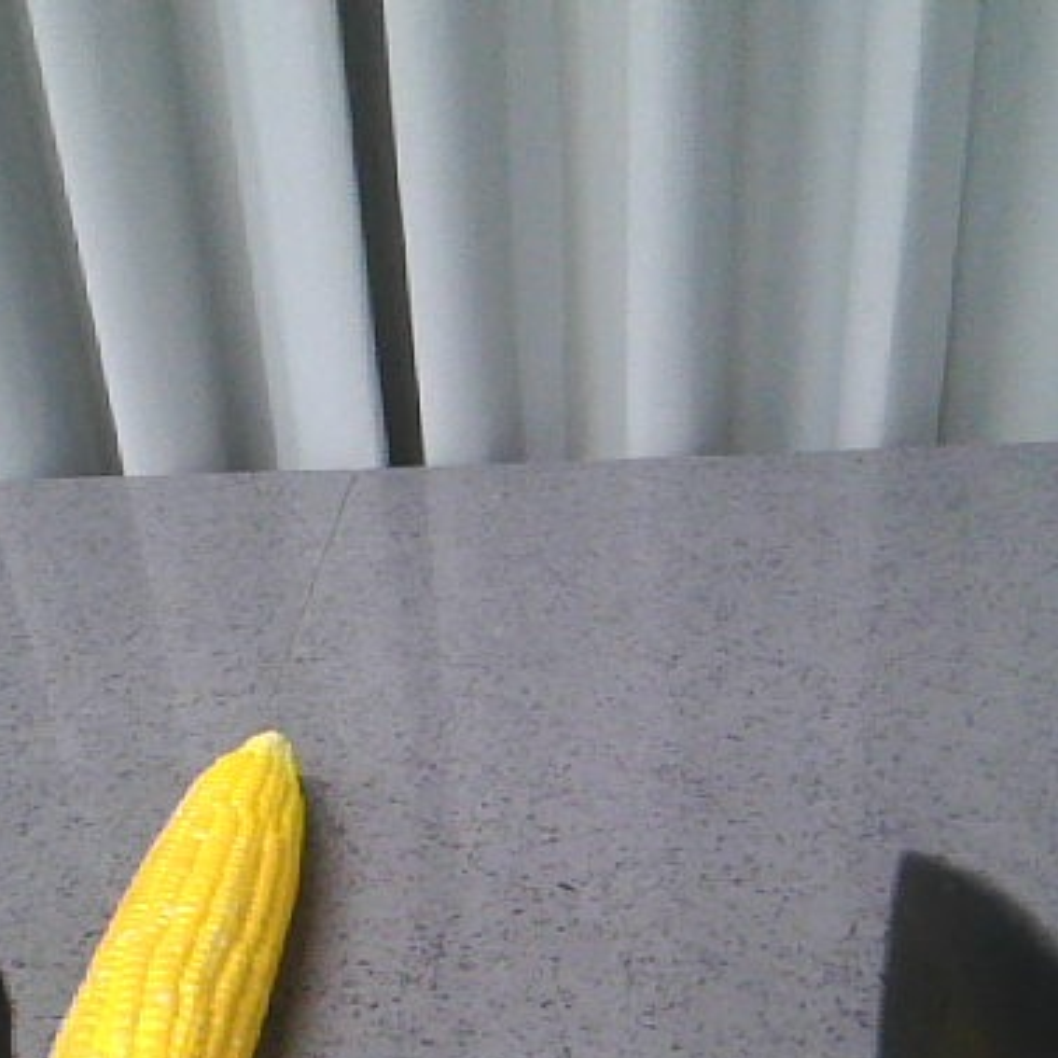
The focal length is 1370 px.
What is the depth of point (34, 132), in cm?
73.5
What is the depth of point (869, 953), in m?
0.413
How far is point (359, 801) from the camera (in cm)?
50.1
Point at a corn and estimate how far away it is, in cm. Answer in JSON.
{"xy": [160, 1034], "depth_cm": 34.4}
